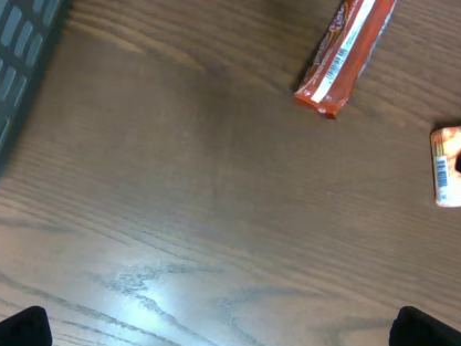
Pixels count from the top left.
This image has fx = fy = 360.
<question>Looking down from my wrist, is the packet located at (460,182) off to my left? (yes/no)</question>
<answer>no</answer>
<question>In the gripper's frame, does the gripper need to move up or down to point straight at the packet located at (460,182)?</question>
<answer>down</answer>
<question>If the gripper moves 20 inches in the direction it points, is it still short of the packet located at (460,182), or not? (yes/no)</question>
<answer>no</answer>
